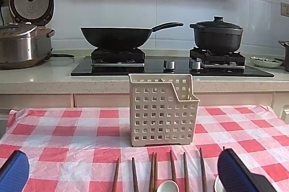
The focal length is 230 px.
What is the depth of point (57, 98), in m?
0.707
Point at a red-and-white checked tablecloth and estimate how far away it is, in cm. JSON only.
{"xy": [58, 189], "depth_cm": 34.7}
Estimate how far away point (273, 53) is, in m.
1.307
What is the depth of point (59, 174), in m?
0.388
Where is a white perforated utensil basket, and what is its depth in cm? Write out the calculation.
Location: (162, 114)
Edge pixels: (129, 110), (197, 109)
Size in the image = √((197 − 129)² + (110 − 109)²) = 68 px
Real size ≈ 14.6 cm
Distance from the camera = focal length × real size ÷ size in the image = 230 × 14.6 ÷ 68 = 49.4 cm
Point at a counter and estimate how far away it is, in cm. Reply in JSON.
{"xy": [13, 82], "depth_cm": 67.9}
